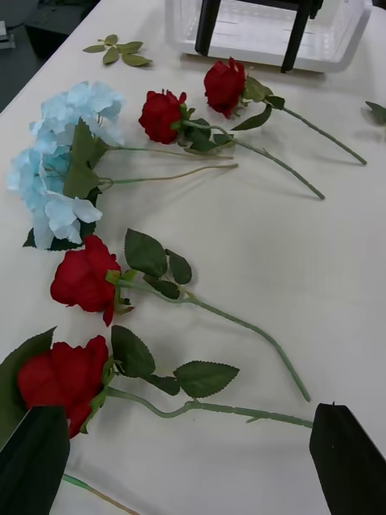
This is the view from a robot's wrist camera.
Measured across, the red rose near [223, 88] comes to 6.6 cm.
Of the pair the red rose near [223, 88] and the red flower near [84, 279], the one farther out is the red rose.
